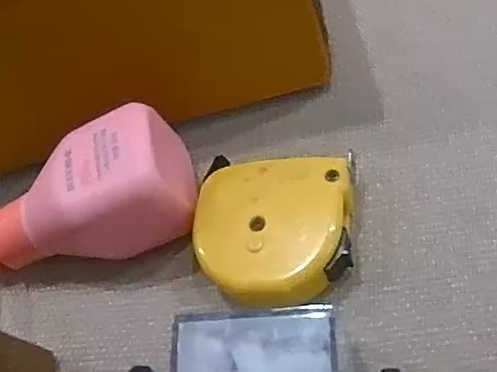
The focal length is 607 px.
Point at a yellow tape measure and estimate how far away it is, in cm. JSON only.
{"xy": [274, 227], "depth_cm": 17.4}
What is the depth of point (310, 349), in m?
0.128
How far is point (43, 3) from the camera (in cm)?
18.5
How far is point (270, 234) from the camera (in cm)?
17.3
